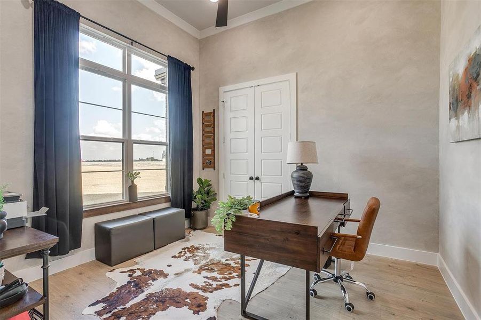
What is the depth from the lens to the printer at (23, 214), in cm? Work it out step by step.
Edge pixels: (3, 209), (48, 209)
Real size across the view ≈ 35.1 cm
Apparent size = 48 − 3 = 45 px
Focal length ≈ 240 px
Depth = focal length × real size / apparent size = 240 × 35.1 / 45 = 187.2 cm
